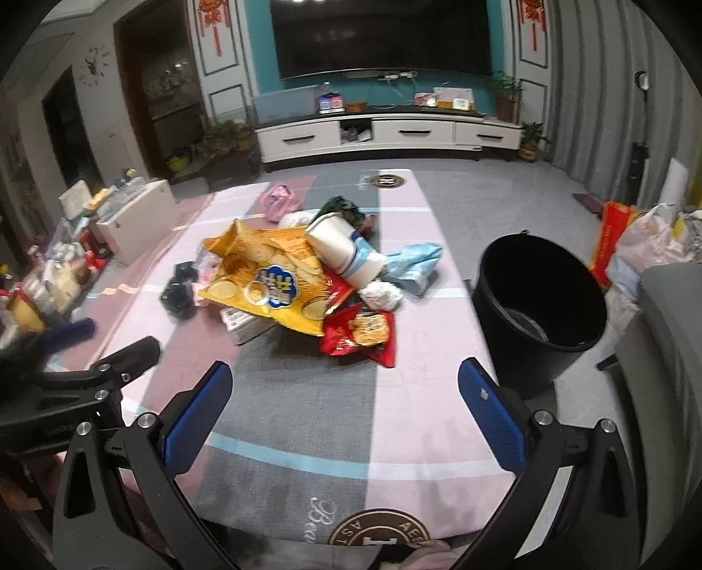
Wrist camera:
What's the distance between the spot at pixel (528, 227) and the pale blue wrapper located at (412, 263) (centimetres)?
120.3 cm.
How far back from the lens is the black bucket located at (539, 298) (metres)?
0.414 m.
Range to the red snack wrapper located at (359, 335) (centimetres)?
26.5 cm.
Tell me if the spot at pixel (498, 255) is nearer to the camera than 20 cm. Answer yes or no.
No.
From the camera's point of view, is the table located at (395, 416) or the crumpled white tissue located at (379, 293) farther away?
The crumpled white tissue.
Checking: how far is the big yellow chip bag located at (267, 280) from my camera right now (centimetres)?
23.5 cm.
